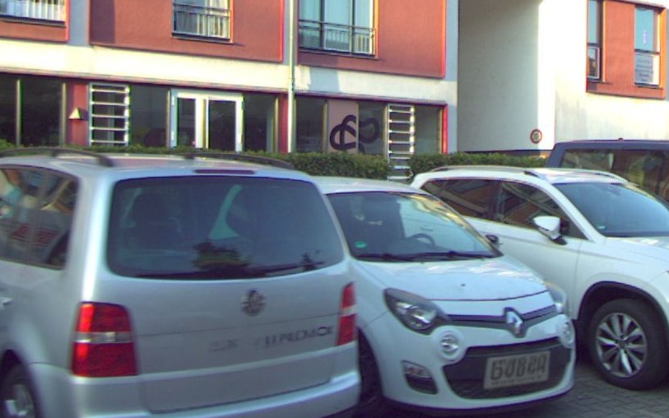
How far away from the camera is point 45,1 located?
1596 cm

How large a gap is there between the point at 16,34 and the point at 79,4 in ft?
4.58

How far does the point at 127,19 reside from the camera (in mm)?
16780

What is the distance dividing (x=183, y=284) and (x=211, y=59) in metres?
14.7

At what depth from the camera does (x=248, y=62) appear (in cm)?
1824

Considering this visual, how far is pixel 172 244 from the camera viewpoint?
355 centimetres

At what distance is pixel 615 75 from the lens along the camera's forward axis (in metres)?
24.7

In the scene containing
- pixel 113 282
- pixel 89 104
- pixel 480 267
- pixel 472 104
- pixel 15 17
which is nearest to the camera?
pixel 113 282

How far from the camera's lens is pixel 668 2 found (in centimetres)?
2592

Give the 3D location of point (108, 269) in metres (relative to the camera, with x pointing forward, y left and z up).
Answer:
(3.49, 0.98, -0.25)

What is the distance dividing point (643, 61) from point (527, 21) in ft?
14.9

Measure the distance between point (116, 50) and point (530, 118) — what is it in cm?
1252

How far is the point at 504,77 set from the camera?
80.2ft

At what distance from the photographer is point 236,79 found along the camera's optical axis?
59.4 feet

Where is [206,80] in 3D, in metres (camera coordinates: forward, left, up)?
(17.80, 2.85, 2.74)

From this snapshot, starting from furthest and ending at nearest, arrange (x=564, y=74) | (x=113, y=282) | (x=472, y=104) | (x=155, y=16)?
(x=472, y=104) → (x=564, y=74) → (x=155, y=16) → (x=113, y=282)

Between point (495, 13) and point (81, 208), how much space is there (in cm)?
2262

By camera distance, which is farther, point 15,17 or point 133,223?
point 15,17

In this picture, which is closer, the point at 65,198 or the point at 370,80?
the point at 65,198

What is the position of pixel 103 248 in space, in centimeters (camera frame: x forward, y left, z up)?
(344, 98, -16)

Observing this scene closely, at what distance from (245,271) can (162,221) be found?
0.45 m

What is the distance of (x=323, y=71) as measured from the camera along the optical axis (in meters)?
19.3
